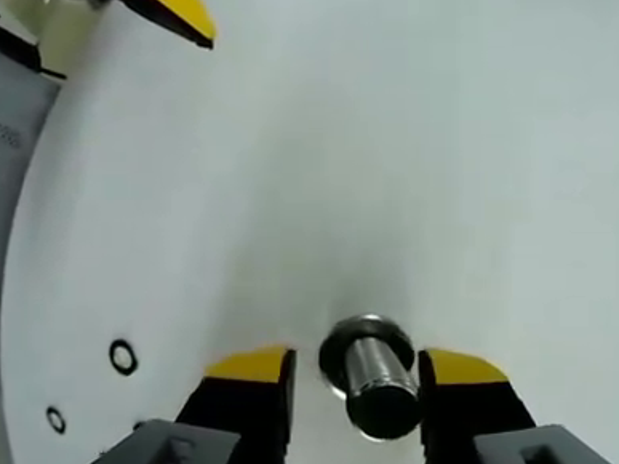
- Is the distance from the camera to point <547, 444> smaller than the distance from the camera to point <115, 248>?
= Yes.
- Depth of point <400, 84> from the viewer (mm)?
= 153
- What's the as-the-crow-flies distance from point <367, 55> to point <115, 248> (mm)?
= 163
- How far off is point <435, 322> from whoever took this picture (mm)?
= 139
- Distance of point <367, 55> from the lens (mm)?
= 156
- the depth at point <189, 232> (mm)?
= 152
- Distance of point <522, 208> relative to point <547, 444> (mm)?
= 123
